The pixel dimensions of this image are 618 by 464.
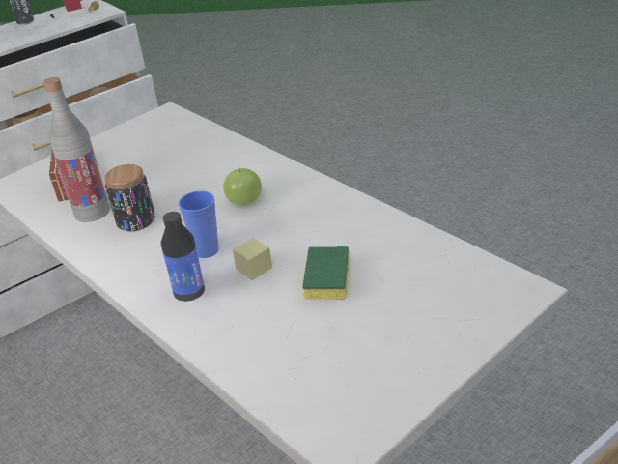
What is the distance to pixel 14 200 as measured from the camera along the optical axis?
1634 millimetres

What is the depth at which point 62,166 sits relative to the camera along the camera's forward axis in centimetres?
146.5

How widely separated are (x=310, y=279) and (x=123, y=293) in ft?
1.132

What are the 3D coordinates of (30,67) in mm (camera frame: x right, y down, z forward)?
(-785, -464, 2084)

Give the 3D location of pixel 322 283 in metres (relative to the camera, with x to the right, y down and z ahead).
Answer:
(0.022, 0.088, 1.271)

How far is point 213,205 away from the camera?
1354 mm

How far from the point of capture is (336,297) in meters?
1.275

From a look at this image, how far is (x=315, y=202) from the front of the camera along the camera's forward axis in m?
1.526

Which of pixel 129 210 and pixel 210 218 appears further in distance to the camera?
pixel 129 210

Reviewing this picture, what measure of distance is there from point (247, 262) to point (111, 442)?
89.7 cm

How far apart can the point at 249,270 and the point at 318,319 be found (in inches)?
6.54

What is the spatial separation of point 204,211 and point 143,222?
0.210 m

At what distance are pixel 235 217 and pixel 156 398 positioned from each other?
78.2 centimetres

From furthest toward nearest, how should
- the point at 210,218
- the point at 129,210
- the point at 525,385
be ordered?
the point at 525,385 > the point at 129,210 > the point at 210,218

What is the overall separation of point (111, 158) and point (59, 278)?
2.420ft

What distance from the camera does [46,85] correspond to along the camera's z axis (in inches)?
54.49

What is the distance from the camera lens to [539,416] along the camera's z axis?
1904 mm

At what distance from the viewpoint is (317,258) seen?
1.328 metres

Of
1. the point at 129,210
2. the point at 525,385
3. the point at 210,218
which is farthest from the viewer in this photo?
the point at 525,385

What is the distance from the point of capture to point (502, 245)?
2.473 m

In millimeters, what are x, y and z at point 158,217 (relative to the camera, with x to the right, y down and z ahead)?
(-310, -31, 1532)

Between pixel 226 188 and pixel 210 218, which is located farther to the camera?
pixel 226 188

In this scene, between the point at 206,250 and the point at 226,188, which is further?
the point at 226,188
